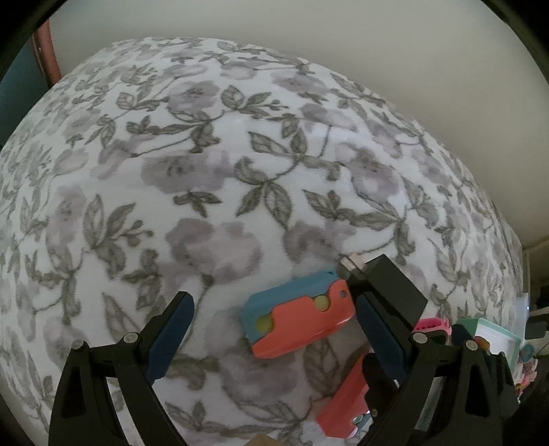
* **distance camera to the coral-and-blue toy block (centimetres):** 11.6
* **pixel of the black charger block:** (391, 284)
